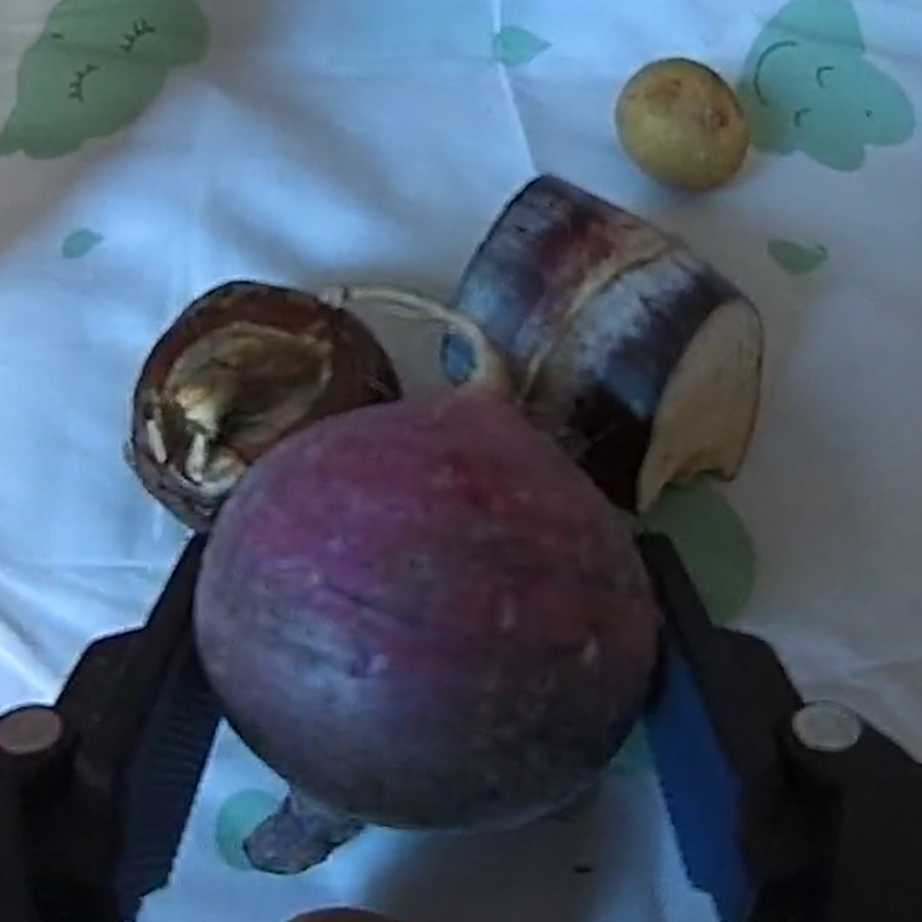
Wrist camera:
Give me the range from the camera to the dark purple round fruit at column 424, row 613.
about 77 mm
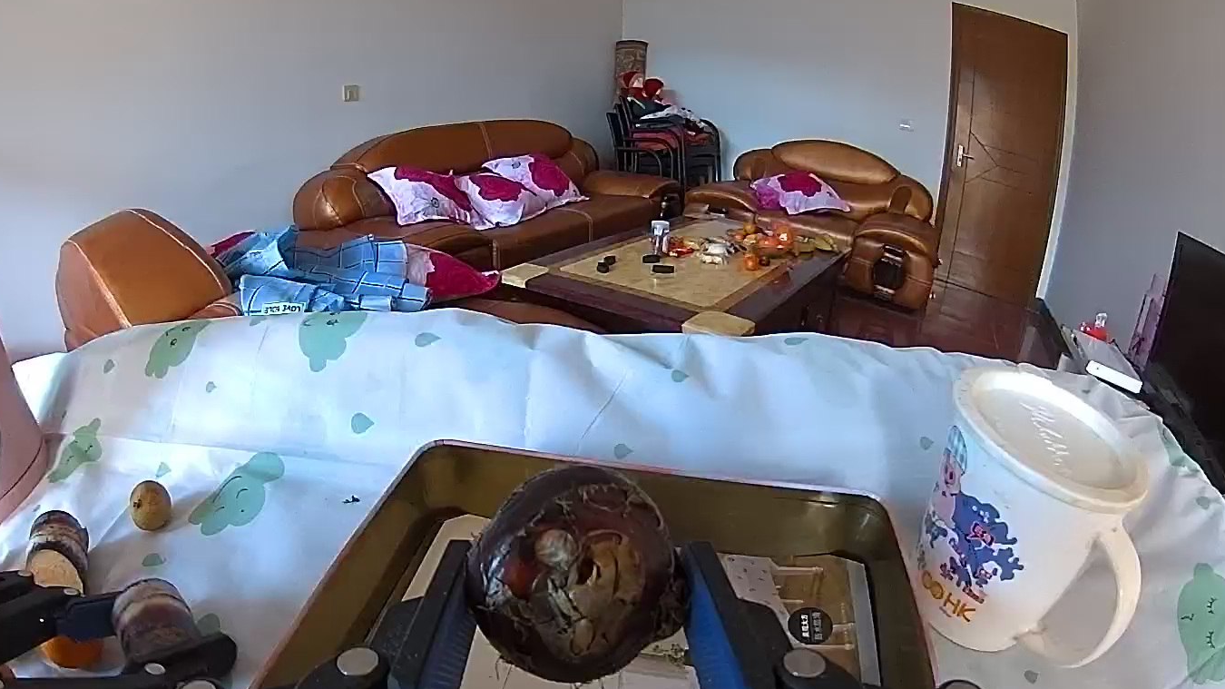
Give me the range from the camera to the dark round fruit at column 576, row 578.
about 96 mm
